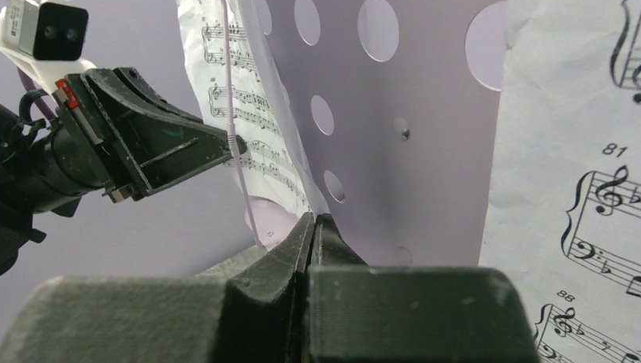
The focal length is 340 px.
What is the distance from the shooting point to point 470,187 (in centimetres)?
10.8

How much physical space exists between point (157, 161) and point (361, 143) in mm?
186

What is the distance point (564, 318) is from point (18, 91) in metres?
0.627

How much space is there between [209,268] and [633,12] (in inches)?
33.11

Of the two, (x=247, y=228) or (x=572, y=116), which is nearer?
(x=572, y=116)

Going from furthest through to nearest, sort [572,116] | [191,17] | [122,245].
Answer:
1. [122,245]
2. [191,17]
3. [572,116]

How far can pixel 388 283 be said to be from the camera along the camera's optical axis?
3.3cm

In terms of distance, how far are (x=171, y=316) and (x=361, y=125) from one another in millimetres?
127

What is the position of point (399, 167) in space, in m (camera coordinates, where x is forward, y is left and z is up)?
(0.136, -0.032, 0.006)

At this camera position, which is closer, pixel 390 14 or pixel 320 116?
pixel 390 14

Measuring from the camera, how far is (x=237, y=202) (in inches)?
29.76

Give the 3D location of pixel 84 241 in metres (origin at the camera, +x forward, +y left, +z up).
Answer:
(0.638, 0.434, -0.110)

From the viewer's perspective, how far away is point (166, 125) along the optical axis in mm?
261

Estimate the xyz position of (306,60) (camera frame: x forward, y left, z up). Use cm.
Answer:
(16.7, 0.7, 5.9)

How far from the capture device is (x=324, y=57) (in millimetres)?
152

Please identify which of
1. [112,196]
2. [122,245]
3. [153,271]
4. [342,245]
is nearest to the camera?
[342,245]

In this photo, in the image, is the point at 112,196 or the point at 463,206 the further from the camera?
the point at 112,196

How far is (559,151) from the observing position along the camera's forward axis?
71mm

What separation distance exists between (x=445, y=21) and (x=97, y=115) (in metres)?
0.250

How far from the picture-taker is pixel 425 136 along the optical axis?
0.381ft

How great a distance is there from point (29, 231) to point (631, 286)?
0.385 metres

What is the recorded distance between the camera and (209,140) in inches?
10.40

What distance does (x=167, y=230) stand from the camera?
0.708 m
